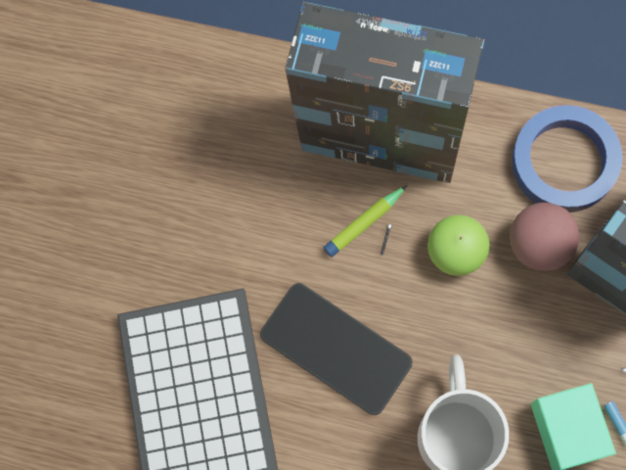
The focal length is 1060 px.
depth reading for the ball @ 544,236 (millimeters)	1000
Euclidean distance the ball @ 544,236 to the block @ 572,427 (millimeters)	179
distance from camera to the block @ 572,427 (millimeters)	972
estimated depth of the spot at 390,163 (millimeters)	1069
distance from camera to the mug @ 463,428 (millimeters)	1022
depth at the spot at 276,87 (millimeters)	1123
